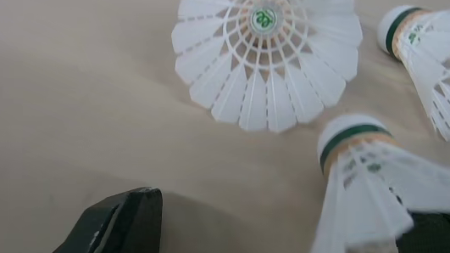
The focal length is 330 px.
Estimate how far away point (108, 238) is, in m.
0.065
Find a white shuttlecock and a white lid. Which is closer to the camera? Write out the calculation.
White shuttlecock: pixel (267, 36), depth: about 12.9 cm
White lid: pixel (391, 16), depth: about 18.3 cm
Compare the depths: 12.9 < 18.3
Closer: white shuttlecock
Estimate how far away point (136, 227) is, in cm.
7.4
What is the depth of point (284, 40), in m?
0.129
